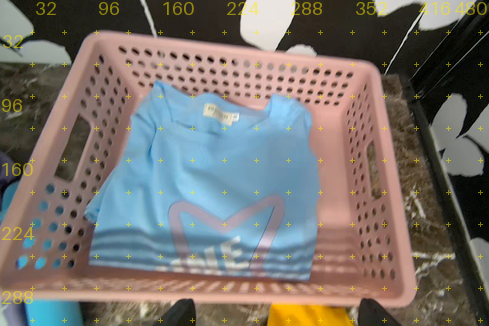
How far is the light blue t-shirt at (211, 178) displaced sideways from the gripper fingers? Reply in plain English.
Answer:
76 millimetres to the left, more or less.
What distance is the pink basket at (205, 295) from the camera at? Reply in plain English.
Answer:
Its depth is about 165 millimetres.
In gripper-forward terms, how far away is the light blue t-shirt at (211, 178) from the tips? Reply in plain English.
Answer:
161 millimetres along the approach axis.
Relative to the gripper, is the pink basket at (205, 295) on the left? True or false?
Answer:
True
